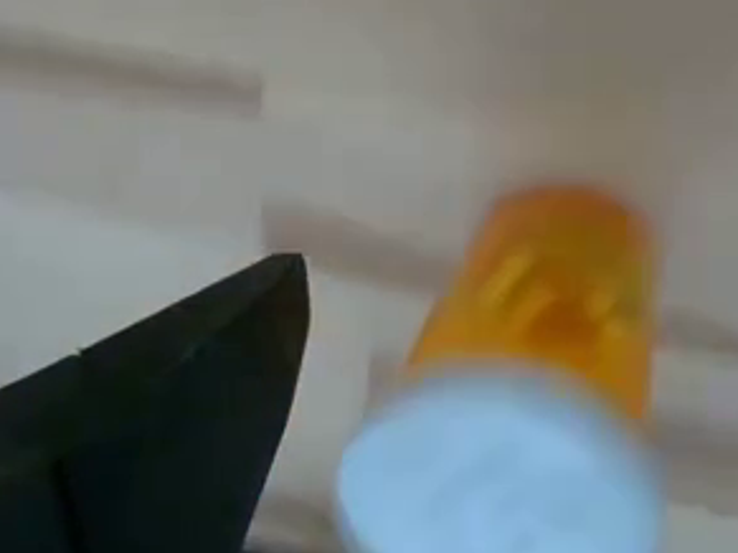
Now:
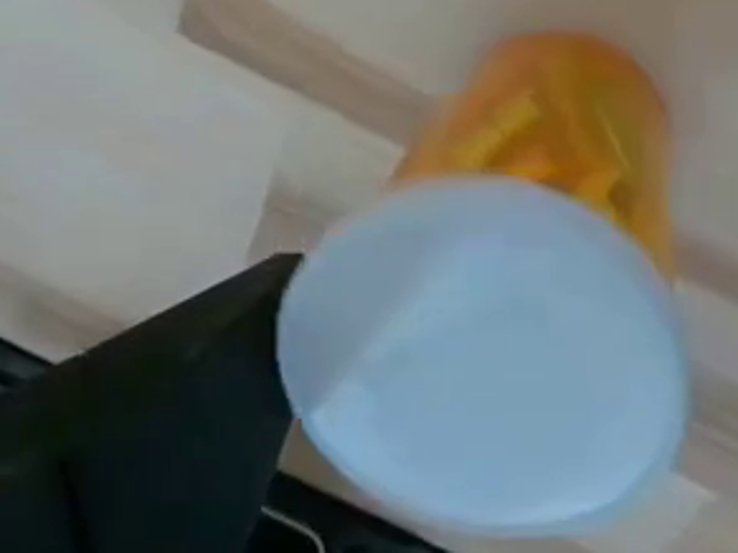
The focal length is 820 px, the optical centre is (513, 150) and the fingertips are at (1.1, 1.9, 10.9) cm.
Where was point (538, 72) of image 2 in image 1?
[531, 226]
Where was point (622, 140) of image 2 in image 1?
[607, 264]
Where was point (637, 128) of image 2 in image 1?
[618, 252]
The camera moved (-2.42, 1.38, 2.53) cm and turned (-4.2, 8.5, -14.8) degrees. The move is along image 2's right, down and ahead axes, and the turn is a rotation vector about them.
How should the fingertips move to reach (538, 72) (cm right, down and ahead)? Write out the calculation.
In image 1: (531, 226)
Lens distortion: small
Without the rotation = (531, 226) rotated by (4.2, -8.5, 14.8) degrees = (398, 153)
Parallax in x = 398 − 538 = -140 px
Pixels from centre = 398 − 513 = -115 px
Depth = (focal length × move right − pixels from centre × move ahead) ÷ parallax = (820 × (-2.42) − (-115) × 2.53) ÷ (-140) = (-1984.4 − (-290.95)) ÷ (-140) = -1693.45 ÷ (-140) = 12.1 cm
Right of the camera = (x − centre x) × depth ÷ focal length = (538 − 513) × 12.1 ÷ 820 = 0.4 cm
Down from the camera = (y − centre y) × depth ÷ focal length = (72 − 150) × 12.1 ÷ 820 = -1.2 cm
Offset = (right, down, depth) − fingertips = (0.4, -1.2, 12.1) − (1.1, 1.9, 10.9) = (-0.7, -3.1, 1.2) cm
Would the fingertips close on that exact spot? no
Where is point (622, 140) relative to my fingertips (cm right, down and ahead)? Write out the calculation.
In image 1: (607, 264)
Lens distortion: small
Without the rotation = (607, 264) rotated by (4.2, -8.5, 14.8) degrees = (462, 208)
Parallax in x = 462 − 622 = -160 px
Pixels from centre = 462 − 513 = -51 px
Depth = (focal length × move right − pixels from centre × move ahead) ÷ parallax = (820 × (-2.42) − (-51) × 2.53) ÷ (-160) = (-1984.4 − (-129.03)) ÷ (-160) = -1855.37 ÷ (-160) = 11.6 cm
Right of the camera = (x − centre x) × depth ÷ focal length = (622 − 513) × 11.6 ÷ 820 = 1.5 cm
Down from the camera = (y − centre y) × depth ÷ focal length = (140 − 150) × 11.6 ÷ 820 = -0.1 cm
Offset = (right, down, depth) − fingertips = (1.5, -0.1, 11.6) − (1.1, 1.9, 10.9) = (0.4, -2.0, 0.7) cm
Would the fingertips close on that exact spot? maybe
